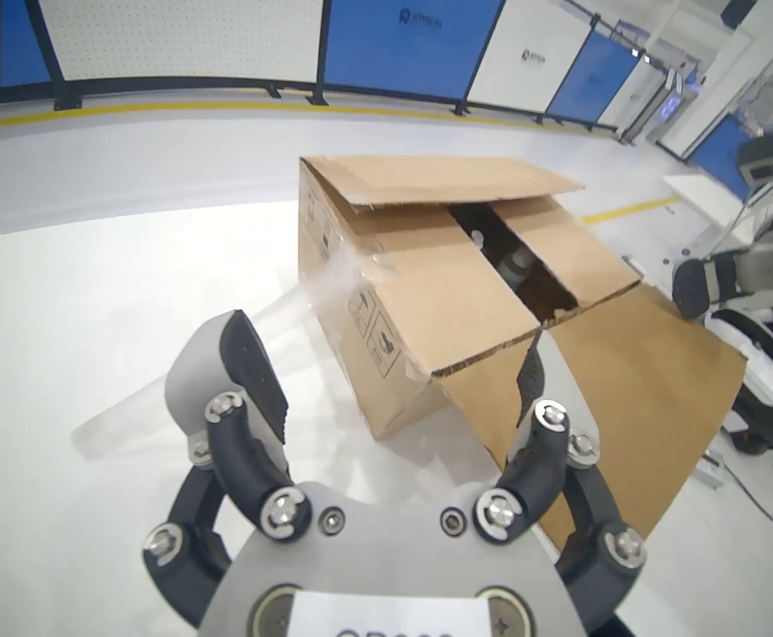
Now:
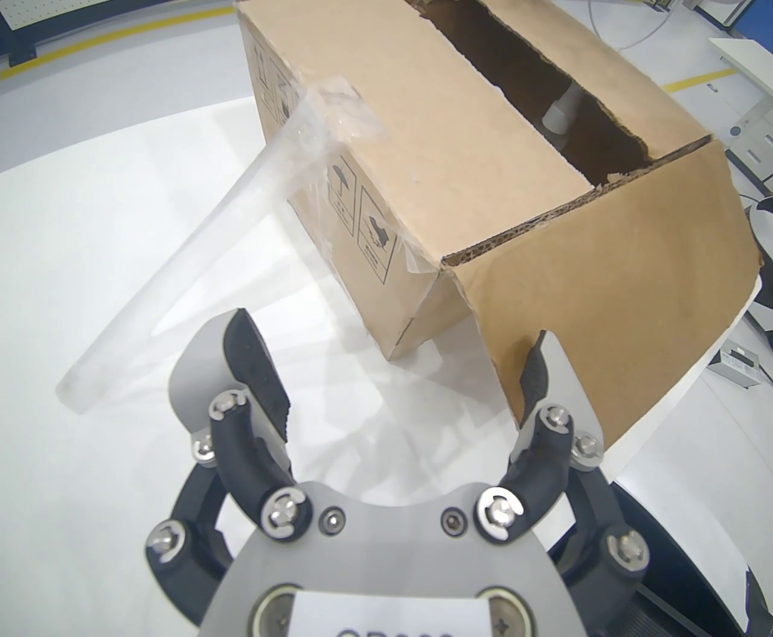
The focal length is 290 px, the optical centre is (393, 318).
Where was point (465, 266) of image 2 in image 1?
[447, 378]
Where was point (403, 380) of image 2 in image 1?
[386, 457]
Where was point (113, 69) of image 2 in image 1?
[153, 137]
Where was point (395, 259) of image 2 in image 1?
[397, 365]
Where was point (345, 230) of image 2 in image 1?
[358, 332]
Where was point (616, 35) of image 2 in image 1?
[584, 165]
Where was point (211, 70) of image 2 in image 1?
[240, 155]
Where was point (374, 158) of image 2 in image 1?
[390, 295]
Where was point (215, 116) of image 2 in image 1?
[255, 215]
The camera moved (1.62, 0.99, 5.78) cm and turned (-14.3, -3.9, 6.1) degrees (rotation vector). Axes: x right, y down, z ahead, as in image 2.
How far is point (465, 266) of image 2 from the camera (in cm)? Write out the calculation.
Match in image 1: (447, 378)
Lens distortion: small
Without the rotation = (447, 378) rotated by (14.3, 3.9, -6.1) degrees = (469, 298)
Parallax in y = 298 - 266 = 32 px
Pixels from centre = 298 - 318 = -20 px
Depth = (focal length × move down - pixels from centre × move ahead) / parallax = (290 × 0.99 - (-20) × 5.78) / 32 = (287.1 - (-115.6)) / 32 = 402.7 / 32 = 12.6 cm
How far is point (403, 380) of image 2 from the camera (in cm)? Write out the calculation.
Match in image 1: (386, 457)
Lens distortion: small
Without the rotation = (386, 457) rotated by (14.3, 3.9, -6.1) degrees = (416, 375)
Parallax in x = 416 - 403 = 13 px
Pixels from centre = 416 - 393 = 23 px
Depth = (focal length × move right - pixels from centre × move ahead) / parallax = (290 × 1.62 - 23 × 5.78) / 13 = (469.8 - 132.94) / 13 = 336.86 / 13 = 25.9 cm
